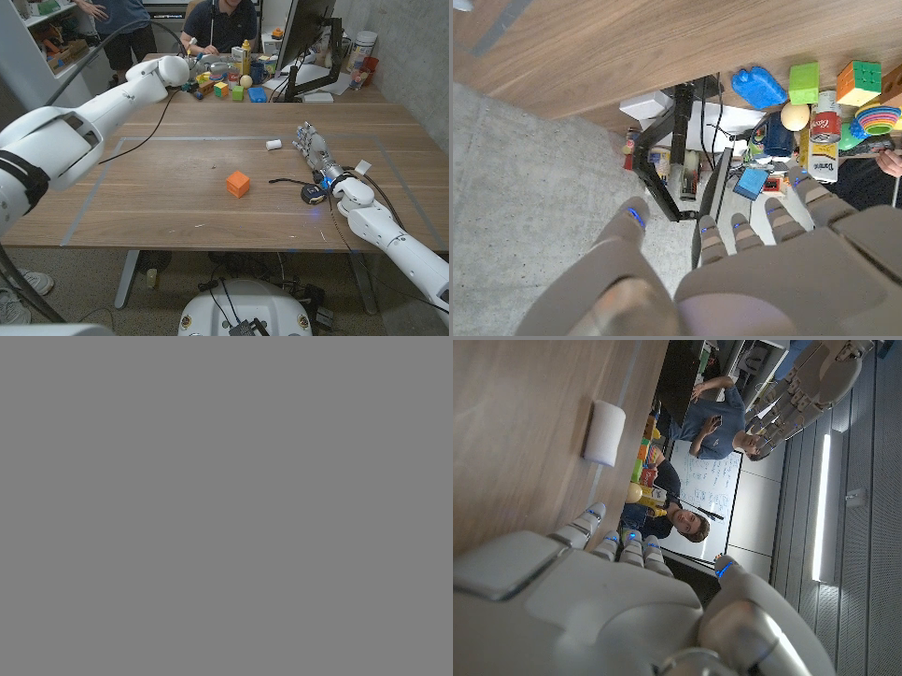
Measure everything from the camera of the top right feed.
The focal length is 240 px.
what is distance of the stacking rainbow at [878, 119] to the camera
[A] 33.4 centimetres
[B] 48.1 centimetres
[B]
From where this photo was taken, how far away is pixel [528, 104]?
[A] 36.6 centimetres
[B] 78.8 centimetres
[B]
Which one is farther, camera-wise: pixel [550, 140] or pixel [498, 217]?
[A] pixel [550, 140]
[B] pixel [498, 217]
[A]
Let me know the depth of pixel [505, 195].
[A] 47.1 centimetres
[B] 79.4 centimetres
[B]
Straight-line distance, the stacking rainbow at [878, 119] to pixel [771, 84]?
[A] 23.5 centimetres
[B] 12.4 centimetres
[A]
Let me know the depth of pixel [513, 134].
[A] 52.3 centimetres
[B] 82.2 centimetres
[B]
